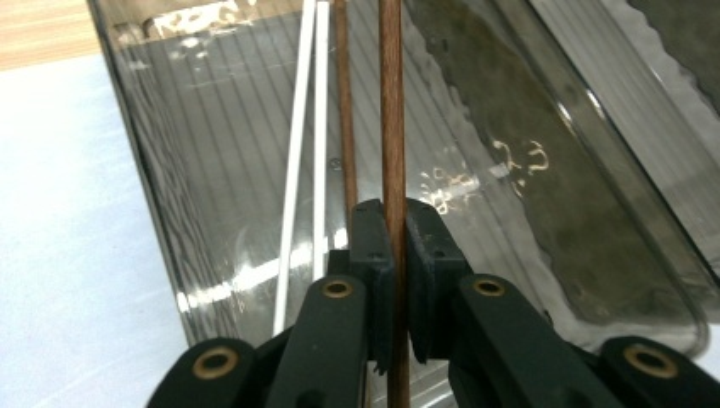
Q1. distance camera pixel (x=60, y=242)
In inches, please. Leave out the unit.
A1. 6.7

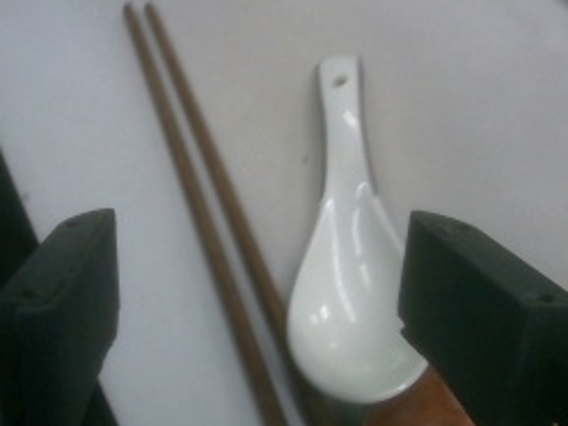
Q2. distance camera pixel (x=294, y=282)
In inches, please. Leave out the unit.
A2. 6.9

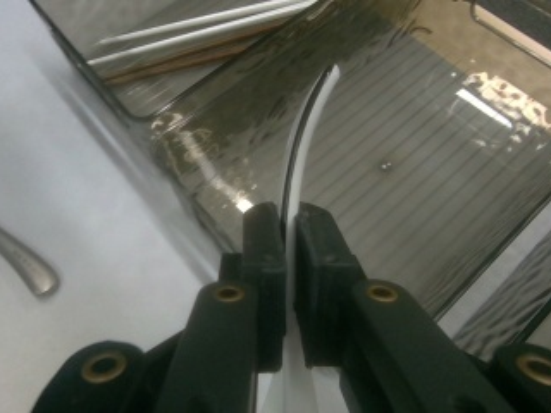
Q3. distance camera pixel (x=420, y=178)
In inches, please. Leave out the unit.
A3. 10.6

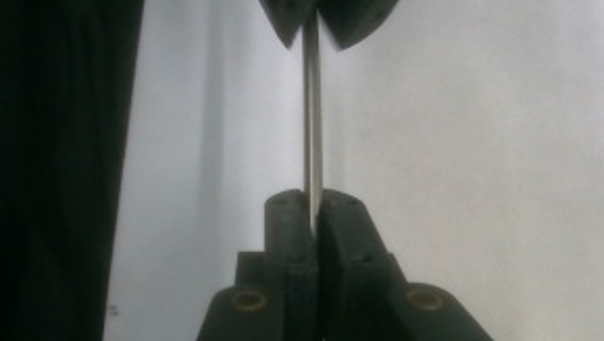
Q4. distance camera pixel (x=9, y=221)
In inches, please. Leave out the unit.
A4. 5.4

